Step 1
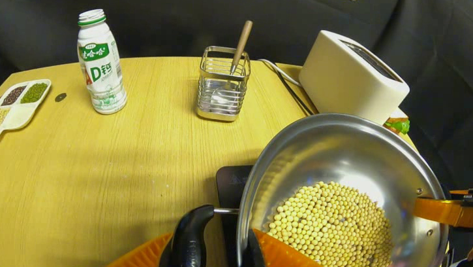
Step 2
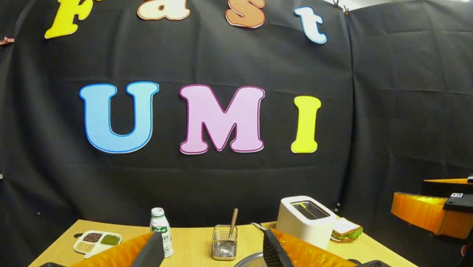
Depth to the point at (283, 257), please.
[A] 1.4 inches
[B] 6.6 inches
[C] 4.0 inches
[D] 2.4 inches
[C]
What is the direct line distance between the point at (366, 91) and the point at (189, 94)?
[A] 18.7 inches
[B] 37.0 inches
[B]
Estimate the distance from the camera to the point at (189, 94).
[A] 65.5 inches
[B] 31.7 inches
[B]
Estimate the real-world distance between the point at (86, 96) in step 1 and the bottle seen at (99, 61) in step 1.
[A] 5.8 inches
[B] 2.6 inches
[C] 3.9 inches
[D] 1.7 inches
[A]
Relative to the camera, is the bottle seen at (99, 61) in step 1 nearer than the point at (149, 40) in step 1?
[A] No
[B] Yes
[B]
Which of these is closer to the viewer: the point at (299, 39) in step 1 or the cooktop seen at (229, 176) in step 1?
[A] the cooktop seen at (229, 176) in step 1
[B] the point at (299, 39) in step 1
[A]
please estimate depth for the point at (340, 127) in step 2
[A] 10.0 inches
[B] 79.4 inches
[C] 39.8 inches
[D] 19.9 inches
[C]
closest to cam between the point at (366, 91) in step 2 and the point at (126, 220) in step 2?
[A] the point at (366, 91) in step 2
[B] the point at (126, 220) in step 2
[B]
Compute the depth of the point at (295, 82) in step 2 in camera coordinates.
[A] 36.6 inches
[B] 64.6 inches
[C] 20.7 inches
[A]
